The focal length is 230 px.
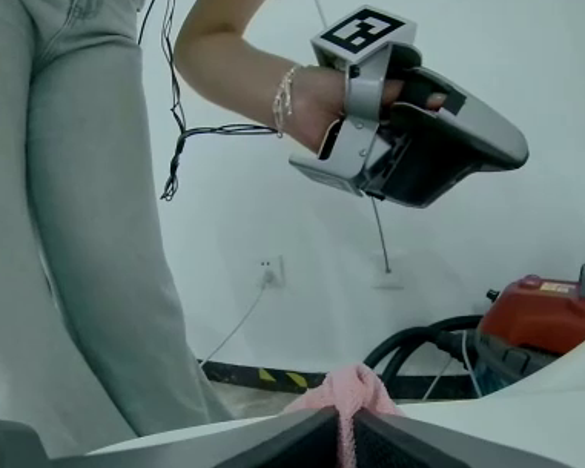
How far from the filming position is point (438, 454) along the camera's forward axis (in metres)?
0.04

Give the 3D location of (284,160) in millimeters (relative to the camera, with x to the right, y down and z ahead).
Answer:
(-24, -200, 654)

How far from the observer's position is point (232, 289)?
73.1 centimetres

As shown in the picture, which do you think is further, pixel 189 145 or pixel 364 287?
pixel 189 145

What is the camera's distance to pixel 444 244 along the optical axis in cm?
50.4

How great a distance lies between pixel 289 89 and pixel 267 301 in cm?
58.7

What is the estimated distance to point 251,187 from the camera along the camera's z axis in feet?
2.28

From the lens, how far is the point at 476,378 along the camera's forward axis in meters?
0.25

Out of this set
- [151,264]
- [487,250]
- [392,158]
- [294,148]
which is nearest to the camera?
[392,158]

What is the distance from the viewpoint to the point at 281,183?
65.9cm

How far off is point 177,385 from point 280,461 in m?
0.33

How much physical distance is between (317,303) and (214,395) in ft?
1.17

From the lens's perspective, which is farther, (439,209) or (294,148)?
(294,148)

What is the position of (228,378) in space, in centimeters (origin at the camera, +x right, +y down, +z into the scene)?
(-26.0, 50.8, 75.2)

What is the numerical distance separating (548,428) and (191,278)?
2.930ft

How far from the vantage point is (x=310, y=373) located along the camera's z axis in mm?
626

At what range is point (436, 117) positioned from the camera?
14.9 centimetres
